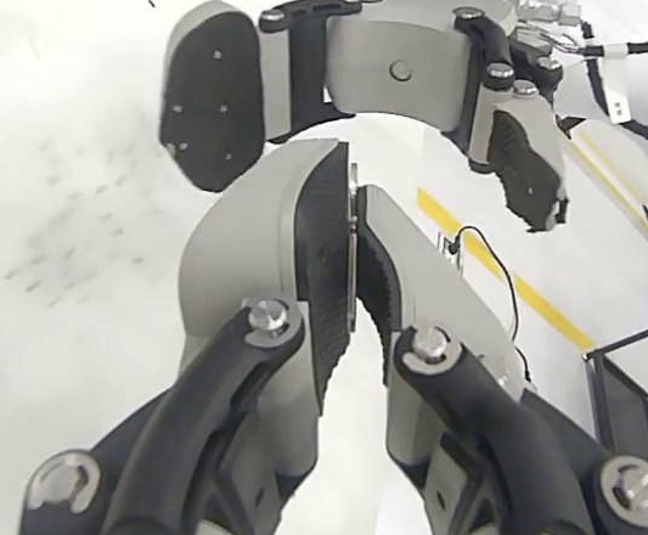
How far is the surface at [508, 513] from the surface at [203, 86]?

It comes to 15.5 centimetres.

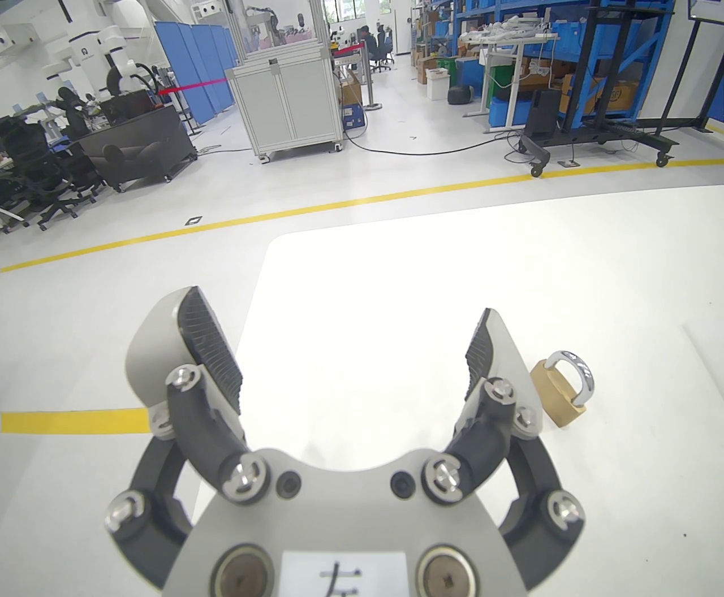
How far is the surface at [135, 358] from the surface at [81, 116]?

It comes to 425.8 centimetres.

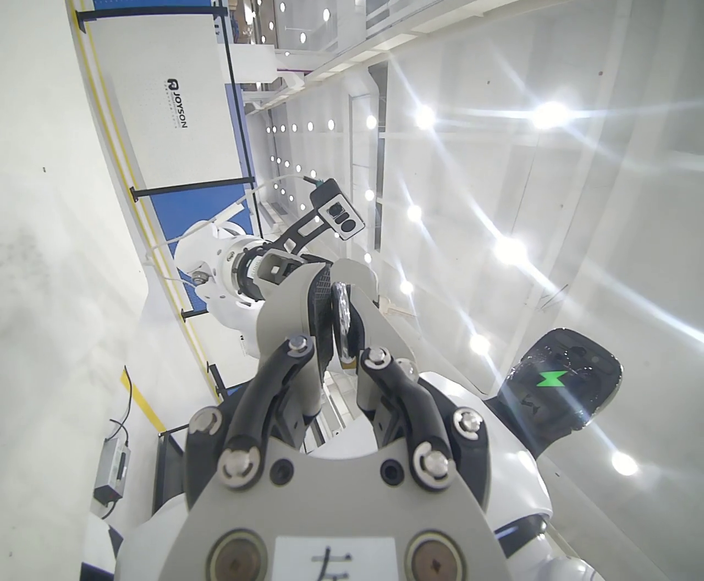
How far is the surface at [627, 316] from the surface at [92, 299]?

It comes to 400.4 centimetres.

